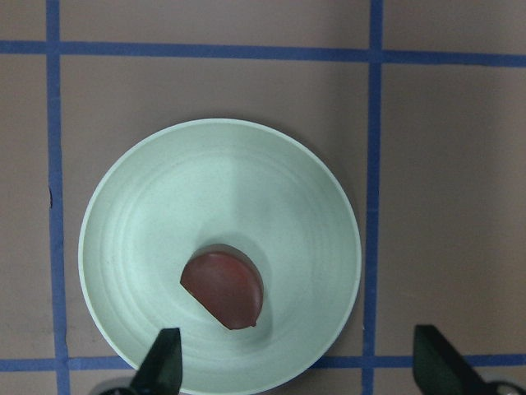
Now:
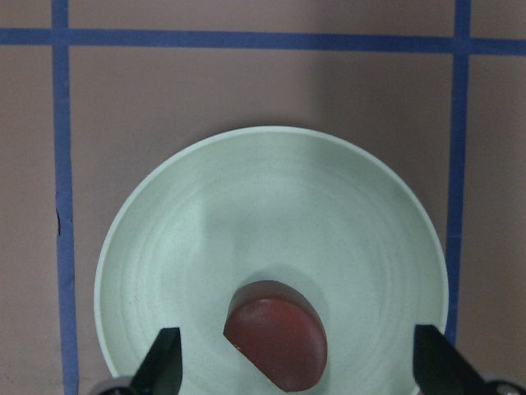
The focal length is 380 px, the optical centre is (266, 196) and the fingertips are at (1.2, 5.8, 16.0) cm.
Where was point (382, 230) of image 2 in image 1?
[312, 204]
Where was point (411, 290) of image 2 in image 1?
[335, 254]
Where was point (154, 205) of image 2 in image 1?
[127, 182]
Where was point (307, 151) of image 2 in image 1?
[250, 139]
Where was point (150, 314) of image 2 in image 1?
[125, 272]
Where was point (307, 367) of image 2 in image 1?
[247, 310]
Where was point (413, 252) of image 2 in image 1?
[336, 222]
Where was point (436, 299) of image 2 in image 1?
[353, 261]
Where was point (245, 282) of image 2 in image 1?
[201, 246]
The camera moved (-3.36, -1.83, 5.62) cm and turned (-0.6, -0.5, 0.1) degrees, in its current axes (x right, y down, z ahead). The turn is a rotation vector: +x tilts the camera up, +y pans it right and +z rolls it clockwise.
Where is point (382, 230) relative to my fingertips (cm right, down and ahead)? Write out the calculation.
Match in image 1: (312, 204)
Lens distortion: small
Corrected for the turn = (312, 204) rotated by (0.6, 0.5, -0.1) degrees = (315, 200)
Disparity in x = 315 - 382 = -67 px
Pixels from centre = 315 - 266 = 49 px
Depth = (focal length · move right - pixels from centre · move ahead) / disparity = (380 · (-3.36) - 49 · 5.62) / (-67) = (-1276.8 - 275.38) / (-67) = -1552.18 / (-67) = 23.2 cm
Right of the camera = (x - centre x) · depth / focal length = (382 - 266) · 23.2 / 380 = 7.1 cm
Down from the camera = (y - centre y) · depth / focal length = (230 - 196) · 23.2 / 380 = 2.1 cm
From the fingertips = (right, down, depth) - fingertips = (7.1, 2.1, 23.2) - (1.2, 5.8, 16.0) = (5.9, -3.7, 7.2) cm
Between the fingers? no
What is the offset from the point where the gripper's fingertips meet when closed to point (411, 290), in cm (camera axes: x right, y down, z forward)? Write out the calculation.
Match in image 1: (335, 254)
Lens distortion: small
Corrected for the turn = (335, 254) rotated by (0.6, 0.5, -0.1) degrees = (338, 250)
Disparity in x = 338 - 411 = -73 px
Pixels from centre = 338 - 266 = 72 px
Depth = (focal length · move right - pixels from centre · move ahead) / disparity = (380 · (-3.36) - 72 · 5.62) / (-73) = (-1276.8 - 404.64) / (-73) = -1681.44 / (-73) = 23.0 cm
Right of the camera = (x - centre x) · depth / focal length = (411 - 266) · 23.0 / 380 = 8.8 cm
Down from the camera = (y - centre y) · depth / focal length = (290 - 196) · 23.0 / 380 = 5.7 cm
From the fingertips = (right, down, depth) - fingertips = (8.8, 5.7, 23.0) - (1.2, 5.8, 16.0) = (7.6, -0.1, 7.0) cm
Between the fingers? no
